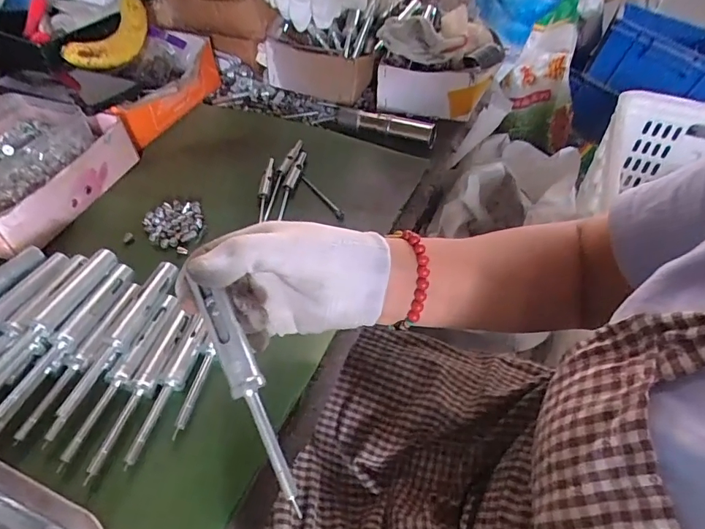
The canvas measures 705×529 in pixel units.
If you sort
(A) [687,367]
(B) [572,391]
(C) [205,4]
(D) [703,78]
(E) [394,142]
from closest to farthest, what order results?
(A) [687,367] < (B) [572,391] < (E) [394,142] < (C) [205,4] < (D) [703,78]

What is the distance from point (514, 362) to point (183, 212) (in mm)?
388

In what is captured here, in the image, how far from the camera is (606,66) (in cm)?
106.0

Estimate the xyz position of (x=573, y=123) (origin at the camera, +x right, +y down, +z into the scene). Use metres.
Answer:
(0.523, -0.334, 1.079)

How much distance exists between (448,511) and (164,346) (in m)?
0.29

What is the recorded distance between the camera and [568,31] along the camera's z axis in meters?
0.95

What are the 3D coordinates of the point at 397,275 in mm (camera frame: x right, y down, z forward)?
(30, 7, 300)

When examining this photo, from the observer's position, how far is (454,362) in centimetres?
49.9

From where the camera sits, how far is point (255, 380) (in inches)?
9.50

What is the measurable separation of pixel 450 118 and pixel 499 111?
196 mm

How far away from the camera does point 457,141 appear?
0.57 m

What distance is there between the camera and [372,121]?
0.55 m

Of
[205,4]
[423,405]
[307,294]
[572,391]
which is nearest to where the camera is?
[572,391]

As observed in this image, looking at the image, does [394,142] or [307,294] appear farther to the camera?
[394,142]

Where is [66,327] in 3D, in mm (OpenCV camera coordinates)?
(-212, 47, 338)

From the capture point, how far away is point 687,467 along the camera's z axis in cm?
17.8

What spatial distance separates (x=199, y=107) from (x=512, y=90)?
75.1 cm

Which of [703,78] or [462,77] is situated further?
[703,78]

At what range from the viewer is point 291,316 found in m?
0.31

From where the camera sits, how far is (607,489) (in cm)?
20.0

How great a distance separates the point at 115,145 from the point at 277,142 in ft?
0.59

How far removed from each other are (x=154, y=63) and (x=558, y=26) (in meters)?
0.79
